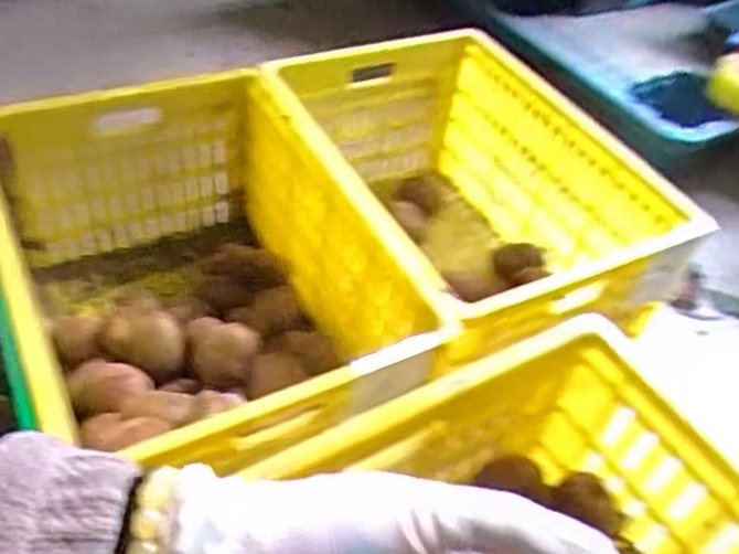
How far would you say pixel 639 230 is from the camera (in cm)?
86.2

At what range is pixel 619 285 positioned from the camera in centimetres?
81.5

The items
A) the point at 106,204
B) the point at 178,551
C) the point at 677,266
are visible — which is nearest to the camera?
the point at 178,551

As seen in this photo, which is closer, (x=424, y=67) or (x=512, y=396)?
(x=512, y=396)

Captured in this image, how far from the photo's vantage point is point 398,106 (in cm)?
114.4

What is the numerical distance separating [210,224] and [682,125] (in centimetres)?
87.8

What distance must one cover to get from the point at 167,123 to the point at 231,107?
91 mm

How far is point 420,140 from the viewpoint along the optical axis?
1189 mm

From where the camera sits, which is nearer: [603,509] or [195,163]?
[603,509]

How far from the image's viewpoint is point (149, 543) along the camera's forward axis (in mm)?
224

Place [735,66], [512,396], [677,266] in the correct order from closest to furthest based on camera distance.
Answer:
[512,396]
[677,266]
[735,66]

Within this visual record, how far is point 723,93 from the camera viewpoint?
126.4cm

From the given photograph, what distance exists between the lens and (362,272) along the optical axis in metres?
0.77

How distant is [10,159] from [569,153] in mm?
728

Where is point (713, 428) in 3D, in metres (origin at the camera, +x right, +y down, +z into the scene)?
(0.441, 0.195, 0.894)

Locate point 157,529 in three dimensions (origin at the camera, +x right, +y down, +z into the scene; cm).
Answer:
(-6.9, 8.2, 22.6)

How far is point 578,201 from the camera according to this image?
995 mm

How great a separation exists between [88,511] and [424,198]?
96.5cm

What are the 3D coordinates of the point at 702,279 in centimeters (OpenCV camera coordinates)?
(52.6, 0.4, 110.4)

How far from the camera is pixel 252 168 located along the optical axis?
0.95m

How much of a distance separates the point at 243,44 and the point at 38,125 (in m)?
1.07

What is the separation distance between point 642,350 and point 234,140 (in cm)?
60.6

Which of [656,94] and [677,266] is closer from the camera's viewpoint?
[677,266]
